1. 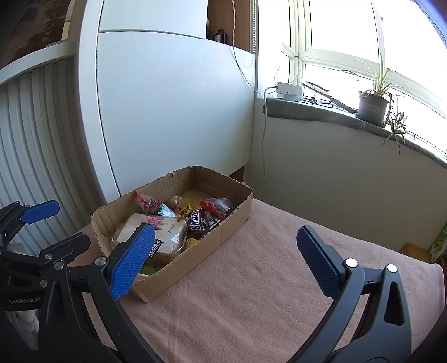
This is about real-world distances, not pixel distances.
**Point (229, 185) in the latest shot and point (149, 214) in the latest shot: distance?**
16 cm

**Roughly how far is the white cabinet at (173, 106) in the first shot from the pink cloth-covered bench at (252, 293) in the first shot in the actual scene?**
43 cm

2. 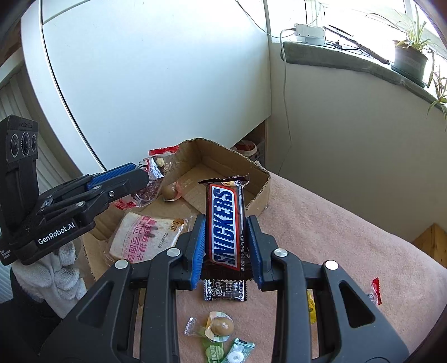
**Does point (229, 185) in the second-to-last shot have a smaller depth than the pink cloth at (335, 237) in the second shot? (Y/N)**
N

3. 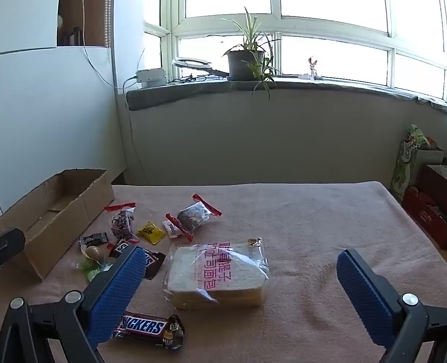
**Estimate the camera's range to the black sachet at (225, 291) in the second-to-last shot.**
17 cm

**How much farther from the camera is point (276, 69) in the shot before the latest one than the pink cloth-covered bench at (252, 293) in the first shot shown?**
33 cm

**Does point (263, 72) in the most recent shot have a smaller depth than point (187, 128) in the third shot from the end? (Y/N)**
N

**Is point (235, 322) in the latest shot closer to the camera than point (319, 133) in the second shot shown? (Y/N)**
Y

